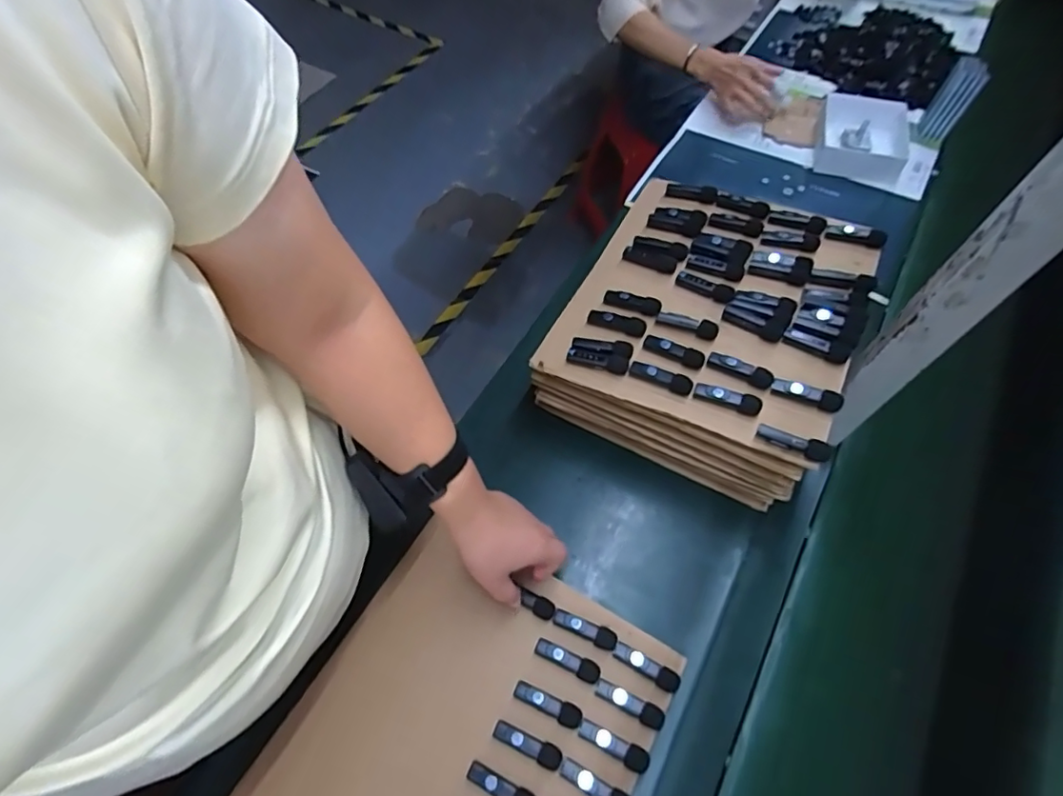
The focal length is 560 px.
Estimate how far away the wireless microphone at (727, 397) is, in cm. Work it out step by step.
Opposite edges: (694, 390), (761, 408)
Actual span across the line of sight: about 6.9 cm
Span in pixels = sqrt((761 - 694)^2 + (408 - 390)^2) = 69 px
Distance from the camera = focal length * actual span / span in pixels = 560 * 6.9 / 69 = 56.0 cm
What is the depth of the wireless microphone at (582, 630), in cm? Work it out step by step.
Opposite edges: (555, 613), (616, 644)
Actual span across the line of sight: about 6.8 cm
Span in pixels = sqrt((616 - 555)^2 + (644 - 613)^2) = 68 px
Distance from the camera = focal length * actual span / span in pixels = 560 * 6.8 / 68 = 56.0 cm
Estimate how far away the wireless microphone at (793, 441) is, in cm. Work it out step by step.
Opposite edges: (755, 433), (831, 455)
Actual span across the line of sight: about 7.4 cm
Span in pixels = sqrt((831 - 755)^2 + (455 - 433)^2) = 79 px
Distance from the camera = focal length * actual span / span in pixels = 560 * 7.4 / 79 = 52.5 cm
